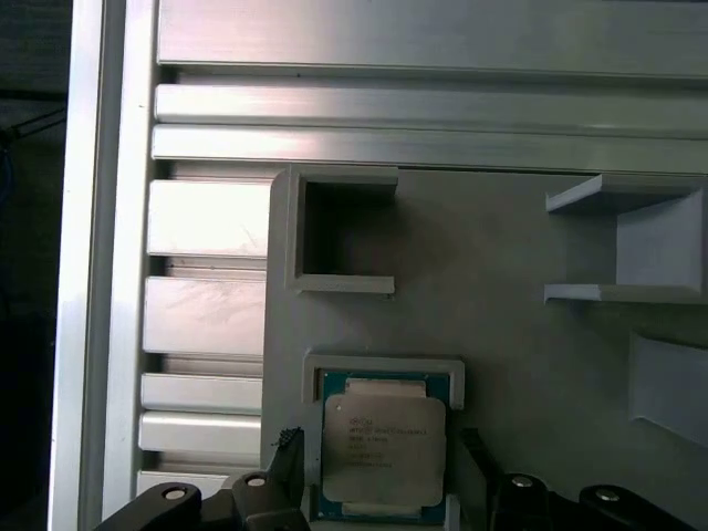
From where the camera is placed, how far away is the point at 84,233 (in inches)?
6.99

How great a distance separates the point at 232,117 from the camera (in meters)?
0.179

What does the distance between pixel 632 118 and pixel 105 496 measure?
26.1 cm

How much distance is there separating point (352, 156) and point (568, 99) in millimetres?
90

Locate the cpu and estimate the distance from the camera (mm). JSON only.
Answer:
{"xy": [384, 448], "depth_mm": 154}

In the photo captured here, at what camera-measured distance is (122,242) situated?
0.585 feet

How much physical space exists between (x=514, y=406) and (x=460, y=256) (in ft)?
0.200

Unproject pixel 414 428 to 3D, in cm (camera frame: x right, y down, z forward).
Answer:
(2.2, 5.6, 15.4)

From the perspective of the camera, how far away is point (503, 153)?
17.5 cm

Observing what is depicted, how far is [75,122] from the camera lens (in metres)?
0.179

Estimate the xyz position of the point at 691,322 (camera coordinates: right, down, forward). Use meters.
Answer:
(0.130, 0.020, 0.166)

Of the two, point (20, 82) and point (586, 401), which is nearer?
point (586, 401)

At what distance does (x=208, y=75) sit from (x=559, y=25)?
5.70 inches

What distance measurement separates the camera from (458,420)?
16.4cm

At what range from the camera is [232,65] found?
17.9 cm

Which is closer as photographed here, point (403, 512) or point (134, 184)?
point (403, 512)

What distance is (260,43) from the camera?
17.8 cm

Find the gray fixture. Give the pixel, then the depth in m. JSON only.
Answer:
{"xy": [510, 333], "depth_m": 0.167}
